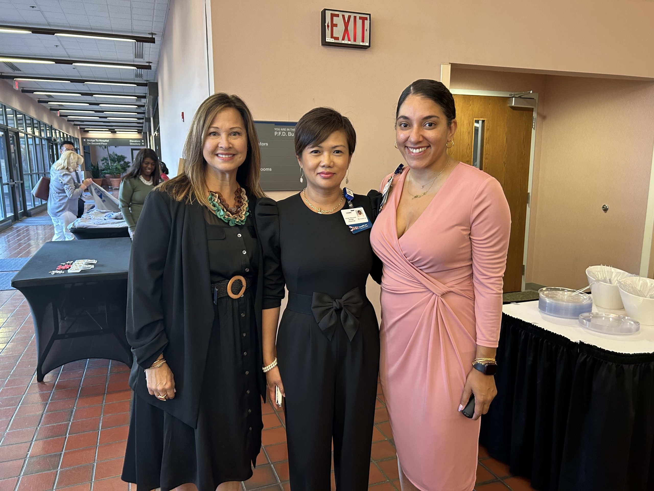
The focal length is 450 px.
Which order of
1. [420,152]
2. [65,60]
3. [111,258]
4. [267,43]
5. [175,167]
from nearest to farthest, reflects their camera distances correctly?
[420,152] < [267,43] < [111,258] < [175,167] < [65,60]

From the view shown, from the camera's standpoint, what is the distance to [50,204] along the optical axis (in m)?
6.97

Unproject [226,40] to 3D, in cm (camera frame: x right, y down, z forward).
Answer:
(-67, -137, 301)

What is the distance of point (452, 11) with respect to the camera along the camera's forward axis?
355cm

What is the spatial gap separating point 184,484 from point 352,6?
3.19 meters

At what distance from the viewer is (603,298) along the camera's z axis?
2518mm

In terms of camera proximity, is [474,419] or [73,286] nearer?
[474,419]

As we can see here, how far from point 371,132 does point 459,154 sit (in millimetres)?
1847

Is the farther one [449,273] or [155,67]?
[155,67]

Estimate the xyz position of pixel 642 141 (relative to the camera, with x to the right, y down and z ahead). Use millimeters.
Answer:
(3346, -1103, 4777)

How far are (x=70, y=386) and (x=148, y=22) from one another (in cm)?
601

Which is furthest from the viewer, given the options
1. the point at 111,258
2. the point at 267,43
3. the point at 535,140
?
the point at 535,140

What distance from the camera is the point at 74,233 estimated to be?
223 inches

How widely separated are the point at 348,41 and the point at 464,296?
2.41m

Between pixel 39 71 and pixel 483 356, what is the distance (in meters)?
13.3

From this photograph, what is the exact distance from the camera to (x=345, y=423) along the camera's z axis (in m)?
1.67

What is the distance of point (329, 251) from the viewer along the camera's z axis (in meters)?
1.62

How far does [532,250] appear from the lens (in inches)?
226

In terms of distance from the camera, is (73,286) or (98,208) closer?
(73,286)

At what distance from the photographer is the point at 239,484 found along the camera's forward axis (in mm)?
2004

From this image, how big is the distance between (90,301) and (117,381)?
0.67 metres

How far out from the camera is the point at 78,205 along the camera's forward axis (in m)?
7.62

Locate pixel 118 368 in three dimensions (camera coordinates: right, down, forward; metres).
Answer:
(-1.76, 1.03, 3.80)
